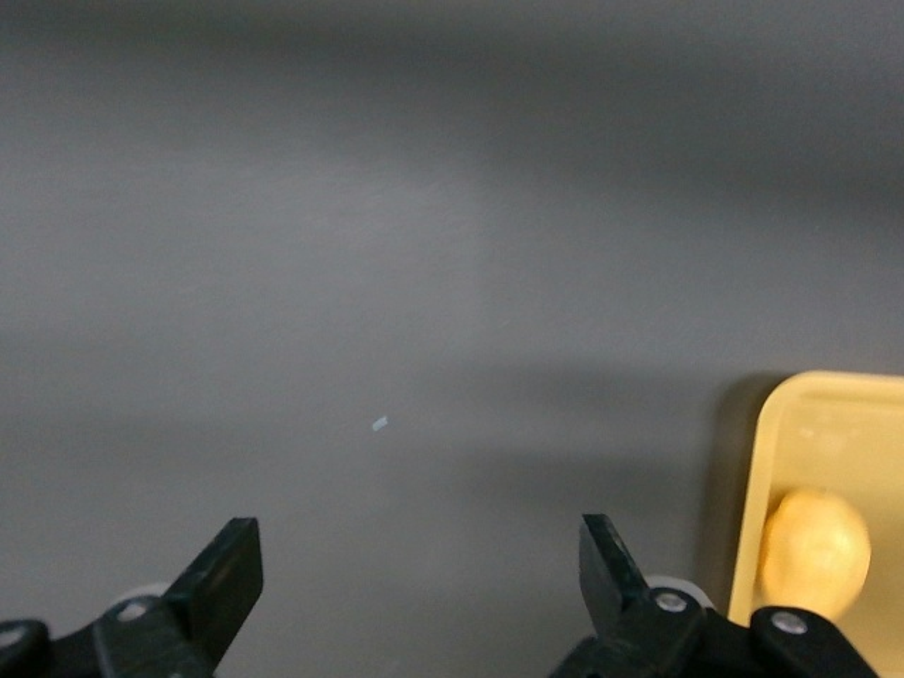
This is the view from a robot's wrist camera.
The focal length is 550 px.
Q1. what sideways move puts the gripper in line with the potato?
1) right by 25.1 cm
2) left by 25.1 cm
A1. 1

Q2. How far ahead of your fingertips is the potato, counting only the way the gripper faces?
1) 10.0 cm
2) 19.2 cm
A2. 2

